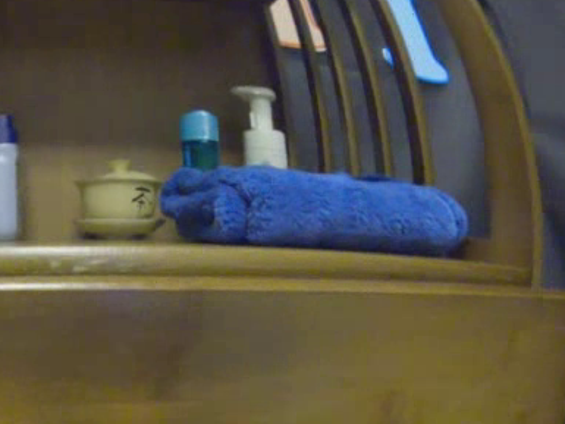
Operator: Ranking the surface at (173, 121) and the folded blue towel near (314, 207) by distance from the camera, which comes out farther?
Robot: It's the surface at (173, 121).
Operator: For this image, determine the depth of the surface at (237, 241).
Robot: Close to 266 millimeters.
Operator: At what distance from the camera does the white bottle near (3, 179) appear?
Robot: About 371 millimeters from the camera.
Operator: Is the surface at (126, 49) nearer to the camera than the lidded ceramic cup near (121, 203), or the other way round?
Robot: That would be the lidded ceramic cup near (121, 203).
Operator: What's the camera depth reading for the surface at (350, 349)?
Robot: The camera is 192 millimeters from the surface at (350, 349).
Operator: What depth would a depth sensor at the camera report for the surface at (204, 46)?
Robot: Roughly 589 millimeters.
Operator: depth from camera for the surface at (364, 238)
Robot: 279 millimeters or so.
